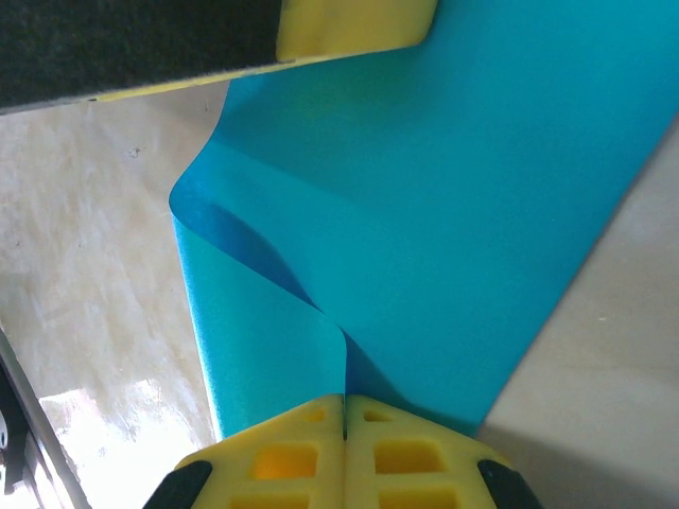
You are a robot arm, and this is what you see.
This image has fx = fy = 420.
- distance camera to the sheet at (x=477, y=191) (centimetres): 7
- distance camera to point (x=175, y=332) (centimetres): 14
- distance camera to point (x=308, y=363) (centimetres): 10
